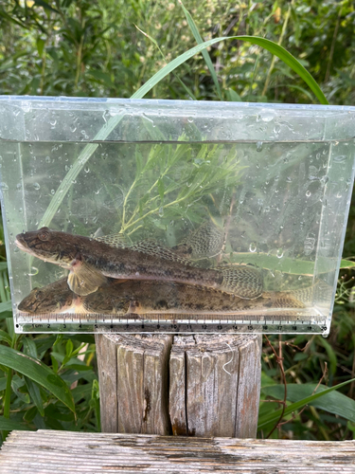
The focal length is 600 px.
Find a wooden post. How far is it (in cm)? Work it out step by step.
Location: (179, 383)
Endpoints: (99, 381), (258, 387)
Apparent size = √((258 - 99)² + (387 - 381)²) = 159 px
Physical size ≈ 10.2 cm
Depth = focal length · physical size / apparent size = 600 · 10.2 / 159 = 38.5 cm
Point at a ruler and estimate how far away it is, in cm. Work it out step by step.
Location: (171, 323)
Endpoints: (15, 323), (328, 323)
Apparent size = 328 - 15 = 313 px
Physical size ≈ 20.9 cm
Depth = focal length · physical size / apparent size = 600 · 20.9 / 313 = 40.1 cm
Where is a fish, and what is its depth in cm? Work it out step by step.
Location: (151, 300)
Endpoints: (24, 300), (308, 295)
Apparent size = √((308 - 24)² + (300 - 295)²) = 284 px
Physical size ≈ 18.5 cm
Depth = focal length · physical size / apparent size = 600 · 18.5 / 284 = 39.1 cm
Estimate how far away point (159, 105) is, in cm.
35.3
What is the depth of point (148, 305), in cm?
39.4
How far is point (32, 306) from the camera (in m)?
0.39
